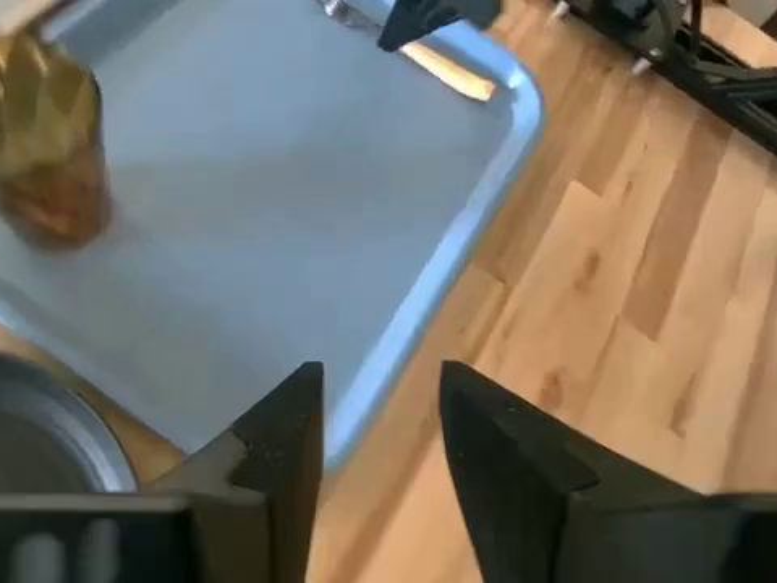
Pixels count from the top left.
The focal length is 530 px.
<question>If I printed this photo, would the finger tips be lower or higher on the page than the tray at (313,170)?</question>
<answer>lower</answer>
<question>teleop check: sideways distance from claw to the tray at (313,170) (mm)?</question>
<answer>left: 33 mm</answer>
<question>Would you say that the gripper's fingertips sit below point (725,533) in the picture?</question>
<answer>no</answer>
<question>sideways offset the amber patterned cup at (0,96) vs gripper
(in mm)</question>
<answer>left: 194 mm</answer>
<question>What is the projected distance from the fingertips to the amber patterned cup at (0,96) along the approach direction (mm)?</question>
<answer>202 mm</answer>
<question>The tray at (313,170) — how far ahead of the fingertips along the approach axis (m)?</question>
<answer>0.337 m</answer>
